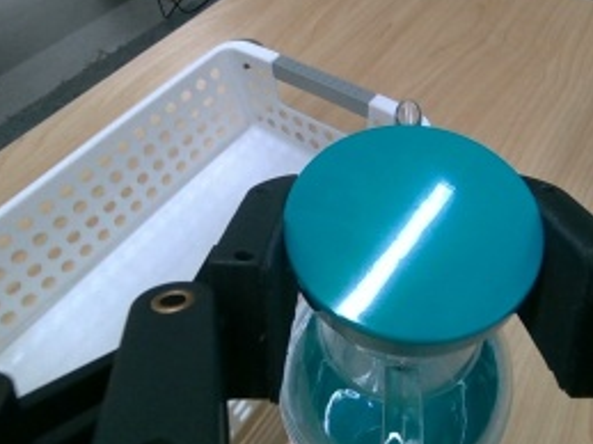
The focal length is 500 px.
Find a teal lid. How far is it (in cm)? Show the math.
Position in the image: (413, 230)
Endpoints: (287, 240), (541, 240)
Span in pixels = 541 - 287 = 254 px
Physical span ~ 4.1 cm
Depth = focal length * physical span / span in pixels = 500 * 4.1 / 254 = 8.1 cm
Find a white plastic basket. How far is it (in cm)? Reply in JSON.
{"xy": [12, 305], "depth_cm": 29.0}
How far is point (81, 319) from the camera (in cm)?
30.5
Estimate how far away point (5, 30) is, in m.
1.597
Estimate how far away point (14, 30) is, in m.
1.594
